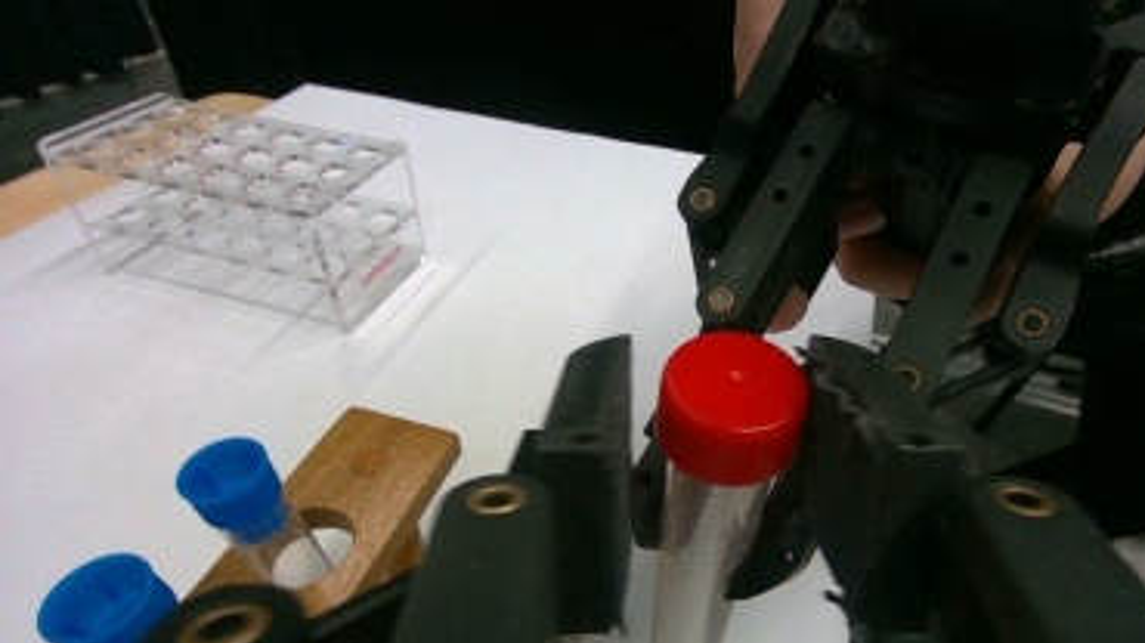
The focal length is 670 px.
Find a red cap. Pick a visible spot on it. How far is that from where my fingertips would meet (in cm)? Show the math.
Where the fingertips would meet: pixel (713, 416), depth: about 11.4 cm
Red cap: pixel (734, 394), depth: about 9.5 cm
Forward = object depth - fingertip depth = 9.5 - 11.4 = -1.9 cm
Right of the fingertips: about 0.1 cm
Down from the fingertips: about -0.4 cm
Straight-line distance = sqrt(forward^2 + right^2 + down^2) = sqrt((-1.9)^2 + 0.1^2 + (-0.4)^2) = 1.9 cm
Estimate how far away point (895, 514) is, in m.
0.072
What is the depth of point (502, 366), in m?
0.339
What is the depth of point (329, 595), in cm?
15.3
